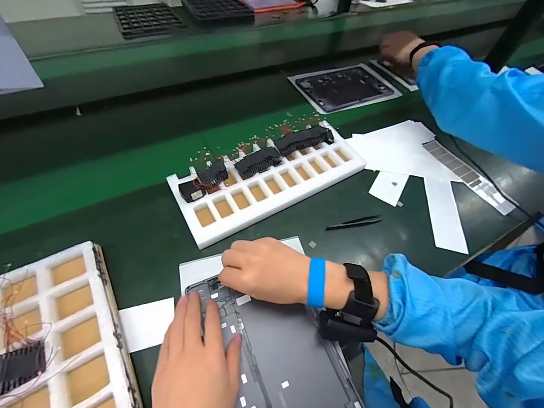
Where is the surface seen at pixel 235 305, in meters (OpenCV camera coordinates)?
(-0.054, 0.149, 0.358)

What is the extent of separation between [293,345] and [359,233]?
0.222m

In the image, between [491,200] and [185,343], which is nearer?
[185,343]

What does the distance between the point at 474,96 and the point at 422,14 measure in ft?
4.641

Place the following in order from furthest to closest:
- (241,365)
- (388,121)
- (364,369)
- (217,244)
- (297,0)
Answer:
1. (297,0)
2. (388,121)
3. (364,369)
4. (217,244)
5. (241,365)

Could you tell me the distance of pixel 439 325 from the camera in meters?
0.264

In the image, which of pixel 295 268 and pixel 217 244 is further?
pixel 217 244

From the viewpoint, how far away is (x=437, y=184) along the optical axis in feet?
1.770

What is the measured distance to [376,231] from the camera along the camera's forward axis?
0.453 metres

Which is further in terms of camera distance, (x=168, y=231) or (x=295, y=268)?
(x=168, y=231)

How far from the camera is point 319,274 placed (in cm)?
30.4

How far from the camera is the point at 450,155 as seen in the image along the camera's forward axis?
1.878 ft

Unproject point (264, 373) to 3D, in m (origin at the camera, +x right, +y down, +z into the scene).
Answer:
(-0.010, 0.219, 0.315)

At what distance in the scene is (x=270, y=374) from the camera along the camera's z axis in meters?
0.315

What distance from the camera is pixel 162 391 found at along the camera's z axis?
253 millimetres

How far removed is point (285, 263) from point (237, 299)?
4.39 inches

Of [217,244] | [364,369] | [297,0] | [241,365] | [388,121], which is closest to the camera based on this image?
[241,365]

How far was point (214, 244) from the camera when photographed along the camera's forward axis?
40.4cm

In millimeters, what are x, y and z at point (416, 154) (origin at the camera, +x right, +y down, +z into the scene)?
(341, -117, 574)

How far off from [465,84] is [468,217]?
0.823ft

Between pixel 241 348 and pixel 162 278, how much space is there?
15.5cm

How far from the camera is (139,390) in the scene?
289mm

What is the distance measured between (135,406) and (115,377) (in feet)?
0.128
